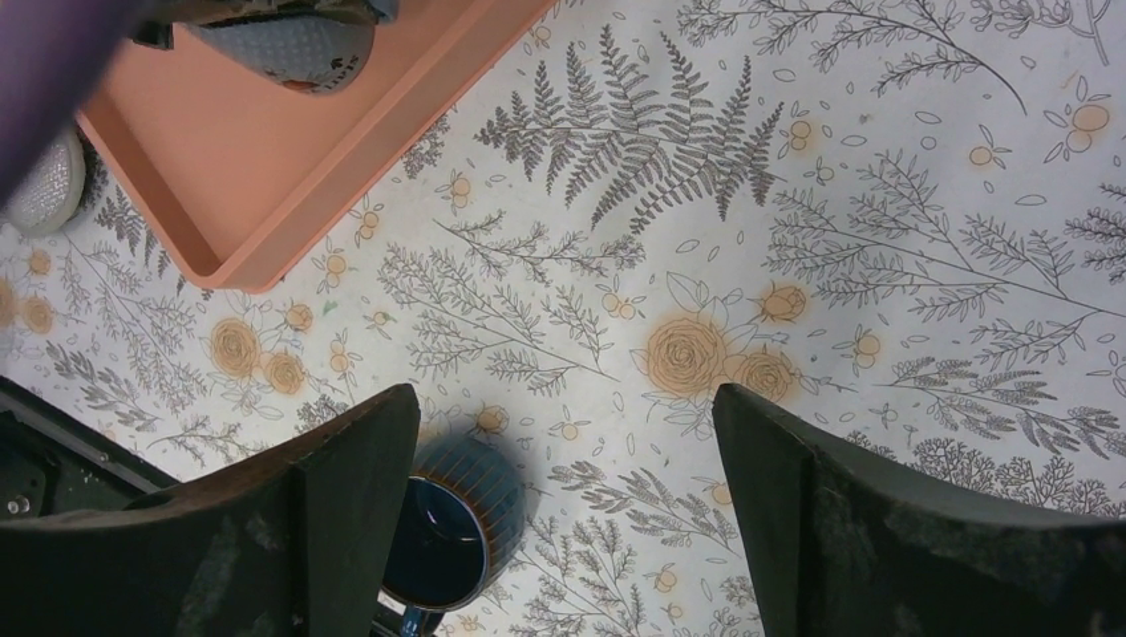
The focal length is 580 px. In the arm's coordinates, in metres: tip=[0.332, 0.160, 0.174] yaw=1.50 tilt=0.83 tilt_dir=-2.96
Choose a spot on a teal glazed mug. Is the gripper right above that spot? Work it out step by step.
Teal glazed mug: at (458, 530)
Spot straight below the gripper: (647, 335)
Gap right in the picture ≈ -0.113 m
Gap up in the picture ≈ -0.120 m
Picture right, in the arm's axes = (cos(yaw), sin(yaw)) = (cos(1.50), sin(1.50)) = (0.071, 0.997)
Picture up, in the arm's axes = (-sin(yaw), cos(yaw)) = (-0.997, 0.071)
Move = gap right × picture right + gap up × picture up = -0.113 × (0.071, 0.997) + (-0.120) × (-0.997, 0.071) = (0.112, -0.121) m
Target = tip + move = (0.332, 0.160) + (0.112, -0.121) = (0.444, 0.039) m
Length of the move = √(0.112² + (-0.121)²) = 0.165 m
Lined up (within 0.02 m)? 0.165 ≥ 0.02, so no
